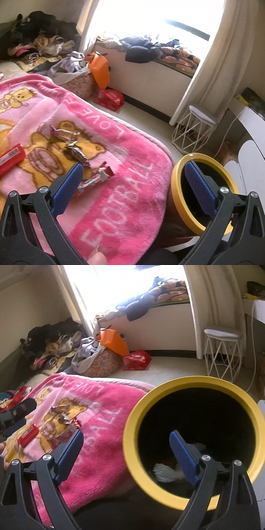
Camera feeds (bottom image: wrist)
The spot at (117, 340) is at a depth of one hundred forty-two centimetres.
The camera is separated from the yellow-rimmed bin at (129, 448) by eighteen centimetres.
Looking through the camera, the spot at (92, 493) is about seventeen centimetres away.
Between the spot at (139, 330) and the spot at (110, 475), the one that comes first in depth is the spot at (110, 475).
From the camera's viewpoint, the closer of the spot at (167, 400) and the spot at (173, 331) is the spot at (167, 400).
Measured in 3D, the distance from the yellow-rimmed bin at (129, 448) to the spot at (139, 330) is one hundred fifty-four centimetres.
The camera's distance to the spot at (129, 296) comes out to one hundred eighteen centimetres.
